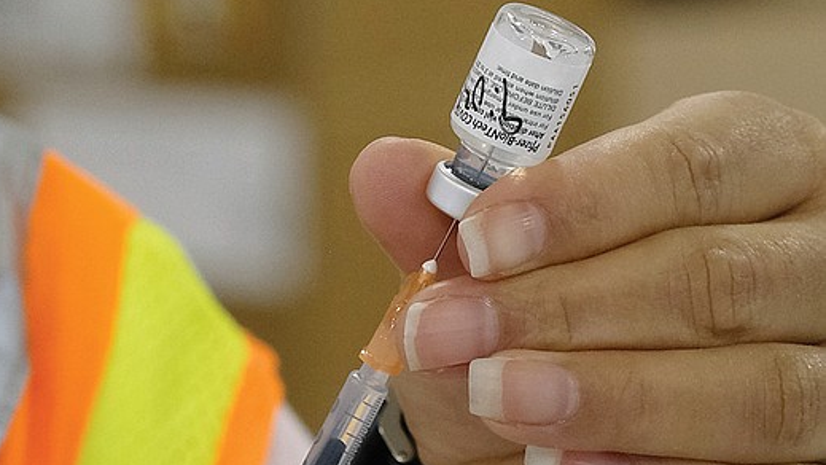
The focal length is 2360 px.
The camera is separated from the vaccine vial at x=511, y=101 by 14 inches.
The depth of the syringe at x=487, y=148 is 15 inches.
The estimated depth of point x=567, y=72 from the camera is 14 inches.
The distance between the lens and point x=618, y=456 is 15 inches.
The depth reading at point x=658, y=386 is 14 inches.
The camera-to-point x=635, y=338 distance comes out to 15 inches.
